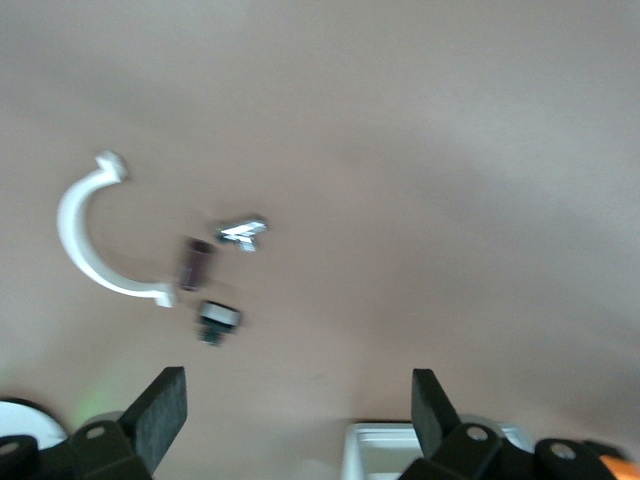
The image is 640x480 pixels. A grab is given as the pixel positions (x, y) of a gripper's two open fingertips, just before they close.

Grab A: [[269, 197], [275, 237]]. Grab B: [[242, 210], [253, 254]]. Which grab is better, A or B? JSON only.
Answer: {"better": "B", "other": "slips"}

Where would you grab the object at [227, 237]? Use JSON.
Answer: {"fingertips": [[236, 213], [252, 255]]}

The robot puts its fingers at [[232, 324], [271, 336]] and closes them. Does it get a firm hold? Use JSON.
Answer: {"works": false, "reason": "finger_hits_object"}

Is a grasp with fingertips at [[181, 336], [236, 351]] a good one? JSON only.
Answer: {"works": false, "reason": "slips"}

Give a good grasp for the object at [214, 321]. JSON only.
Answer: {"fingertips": [[198, 313], [237, 327]]}

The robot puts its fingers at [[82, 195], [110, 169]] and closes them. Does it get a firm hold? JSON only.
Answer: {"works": false, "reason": "too_narrow"}

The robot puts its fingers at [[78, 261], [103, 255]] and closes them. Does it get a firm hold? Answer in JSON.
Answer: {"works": true}

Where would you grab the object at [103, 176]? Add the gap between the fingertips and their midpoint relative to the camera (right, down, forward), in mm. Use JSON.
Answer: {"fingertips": [[50, 224], [102, 214]], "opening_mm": 67, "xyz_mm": [-299, -30, 466]}

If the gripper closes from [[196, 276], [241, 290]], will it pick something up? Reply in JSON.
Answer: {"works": false, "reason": "finger_hits_object"}

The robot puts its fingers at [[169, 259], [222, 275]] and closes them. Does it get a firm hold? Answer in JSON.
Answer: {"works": true}

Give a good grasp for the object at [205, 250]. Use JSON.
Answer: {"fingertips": [[179, 258], [214, 270]]}

